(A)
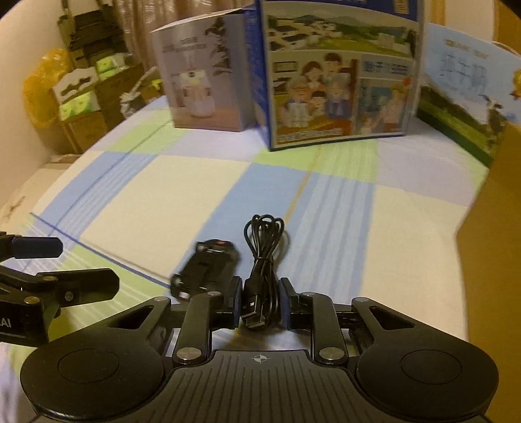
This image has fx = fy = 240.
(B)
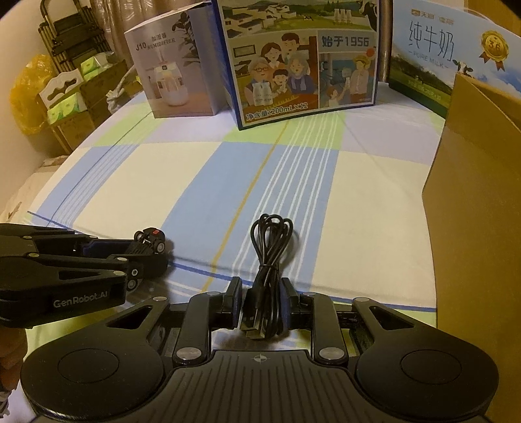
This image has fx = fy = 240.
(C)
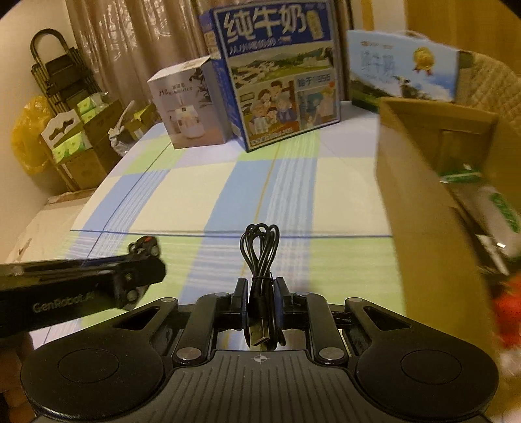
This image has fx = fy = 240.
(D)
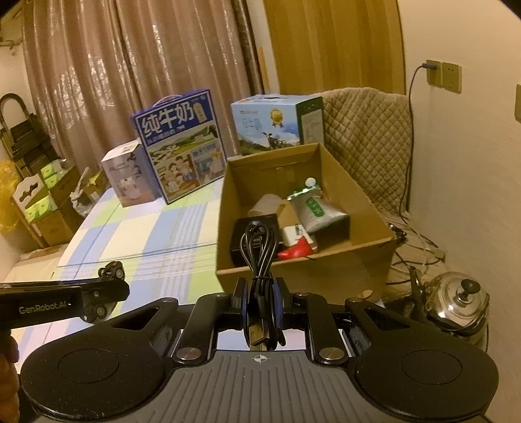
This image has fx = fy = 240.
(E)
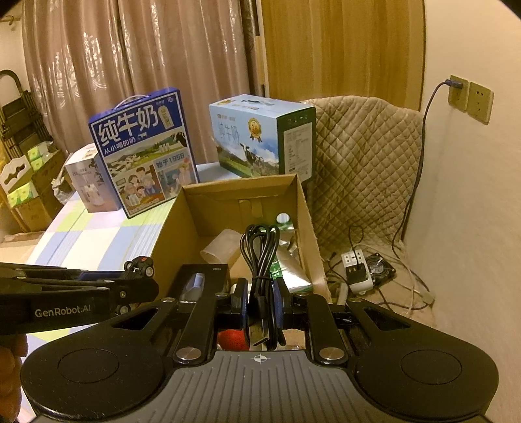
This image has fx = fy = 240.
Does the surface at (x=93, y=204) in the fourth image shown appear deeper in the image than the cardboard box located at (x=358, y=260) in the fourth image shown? yes
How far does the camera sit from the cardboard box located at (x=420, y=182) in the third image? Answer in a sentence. Seen from the camera, the cardboard box located at (x=420, y=182) in the third image lies at a depth of 15.8 cm.
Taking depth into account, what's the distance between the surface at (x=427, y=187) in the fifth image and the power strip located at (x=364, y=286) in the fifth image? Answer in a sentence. The real-world distance between the surface at (x=427, y=187) in the fifth image and the power strip located at (x=364, y=286) in the fifth image is approximately 38.7 cm.
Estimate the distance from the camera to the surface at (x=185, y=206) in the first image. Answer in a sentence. Looking through the camera, the surface at (x=185, y=206) in the first image is about 24.2 cm away.
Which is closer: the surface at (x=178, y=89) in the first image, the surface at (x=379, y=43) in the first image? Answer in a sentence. Depth-wise, of the surface at (x=178, y=89) in the first image and the surface at (x=379, y=43) in the first image, the nearer is the surface at (x=379, y=43) in the first image.
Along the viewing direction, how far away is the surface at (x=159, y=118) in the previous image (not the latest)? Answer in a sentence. The camera depth at the surface at (x=159, y=118) in the previous image (not the latest) is 54.9 cm.
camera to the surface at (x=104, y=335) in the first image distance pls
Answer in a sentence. The surface at (x=104, y=335) in the first image lies at roughly 5.6 cm from the camera.
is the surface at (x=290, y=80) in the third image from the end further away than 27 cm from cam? yes
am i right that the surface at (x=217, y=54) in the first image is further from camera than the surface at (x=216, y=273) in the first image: yes
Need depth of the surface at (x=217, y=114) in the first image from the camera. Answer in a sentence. The surface at (x=217, y=114) in the first image has a depth from the camera of 33.1 cm.
